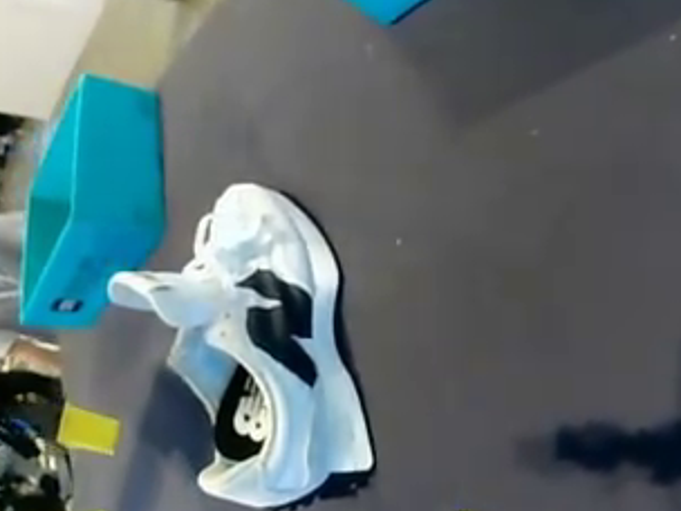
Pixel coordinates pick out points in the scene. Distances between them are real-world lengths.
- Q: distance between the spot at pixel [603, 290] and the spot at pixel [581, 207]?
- approx. 52 mm
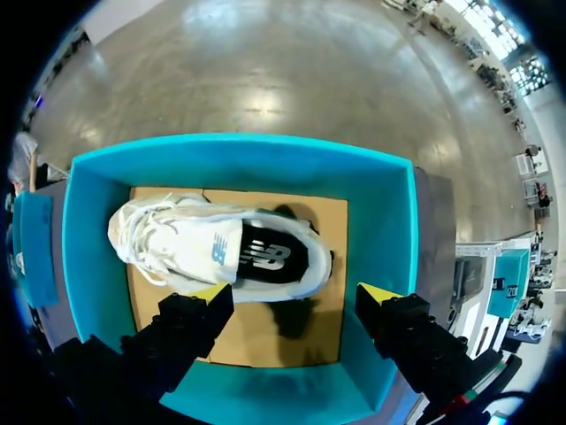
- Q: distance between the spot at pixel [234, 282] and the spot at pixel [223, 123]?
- approx. 1167 mm
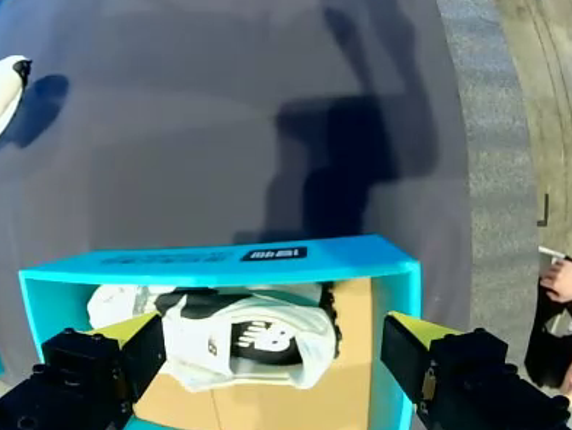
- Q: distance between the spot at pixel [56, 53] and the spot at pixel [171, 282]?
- approx. 461 mm
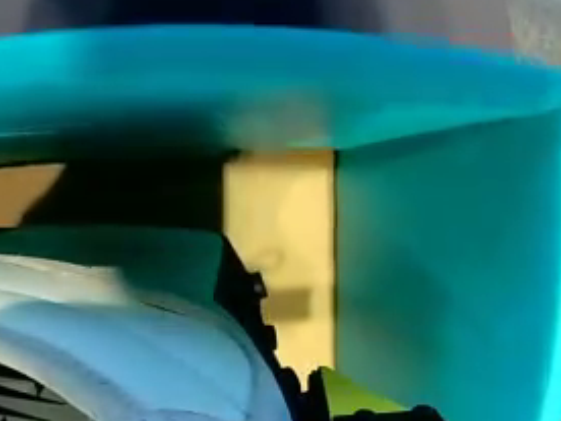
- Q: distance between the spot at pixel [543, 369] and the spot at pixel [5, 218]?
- approx. 208 mm
